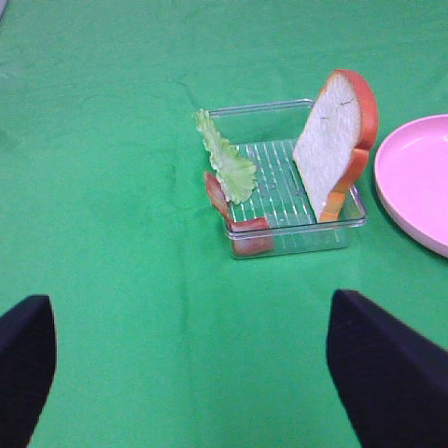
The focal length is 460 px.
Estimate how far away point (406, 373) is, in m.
0.08
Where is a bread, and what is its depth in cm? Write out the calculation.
Position in the image: (331, 151)
Edges: (309, 202), (364, 80)
Size in pixels = sqrt((364 - 309)^2 + (202 - 80)^2) = 134 px
Actual size: about 13.7 cm
Distance = focal length * actual size / size in pixels = 460 * 13.7 / 134 = 47.0 cm
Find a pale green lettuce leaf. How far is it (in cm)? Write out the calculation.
Position in the image: (235, 170)
Edges: (211, 118), (248, 198)
Size in pixels = sqrt((248 - 211)^2 + (198 - 118)^2) = 88 px
Actual size: about 10.4 cm
Distance = focal length * actual size / size in pixels = 460 * 10.4 / 88 = 54.4 cm
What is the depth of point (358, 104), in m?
0.41
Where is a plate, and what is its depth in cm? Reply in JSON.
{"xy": [432, 162], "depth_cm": 52.9}
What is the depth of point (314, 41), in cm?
72.9
